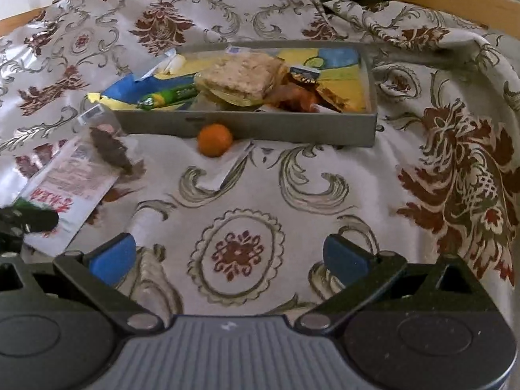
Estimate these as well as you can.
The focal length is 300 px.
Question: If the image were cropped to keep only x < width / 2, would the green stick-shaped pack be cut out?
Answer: No.

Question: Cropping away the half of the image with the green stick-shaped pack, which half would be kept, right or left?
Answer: Right.

